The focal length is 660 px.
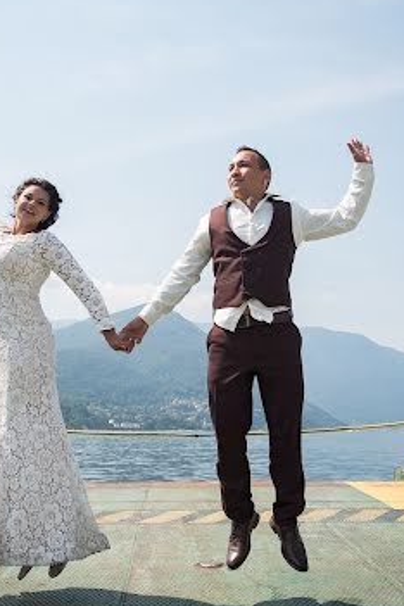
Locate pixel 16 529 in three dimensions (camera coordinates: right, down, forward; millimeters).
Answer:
(-1009, 1221, 3652)

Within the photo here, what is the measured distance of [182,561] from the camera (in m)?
4.55

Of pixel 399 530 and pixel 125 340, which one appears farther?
pixel 399 530

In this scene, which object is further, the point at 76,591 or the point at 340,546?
the point at 340,546

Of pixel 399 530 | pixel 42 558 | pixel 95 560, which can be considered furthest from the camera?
pixel 399 530

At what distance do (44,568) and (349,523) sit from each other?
2710mm

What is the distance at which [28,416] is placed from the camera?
3.82m

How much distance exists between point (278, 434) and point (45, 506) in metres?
1.37

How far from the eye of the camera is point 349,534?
5.47m

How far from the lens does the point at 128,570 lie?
434cm

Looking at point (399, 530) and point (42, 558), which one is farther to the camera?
point (399, 530)

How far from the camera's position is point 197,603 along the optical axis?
3667 mm

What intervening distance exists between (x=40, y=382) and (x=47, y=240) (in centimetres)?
84

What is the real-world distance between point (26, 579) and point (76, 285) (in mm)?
1808

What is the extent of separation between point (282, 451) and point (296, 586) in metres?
0.80

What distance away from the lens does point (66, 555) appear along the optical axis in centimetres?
372

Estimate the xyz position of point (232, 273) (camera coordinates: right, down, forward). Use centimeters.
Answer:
(17, -17, 381)

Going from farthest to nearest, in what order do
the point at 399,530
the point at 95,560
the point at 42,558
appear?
the point at 399,530, the point at 95,560, the point at 42,558

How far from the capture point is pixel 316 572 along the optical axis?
435 cm

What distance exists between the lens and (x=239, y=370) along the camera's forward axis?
3844 millimetres

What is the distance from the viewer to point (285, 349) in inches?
150

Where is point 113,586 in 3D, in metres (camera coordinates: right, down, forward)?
(-0.52, 1.64, 3.99)

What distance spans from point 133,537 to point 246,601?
5.85 feet
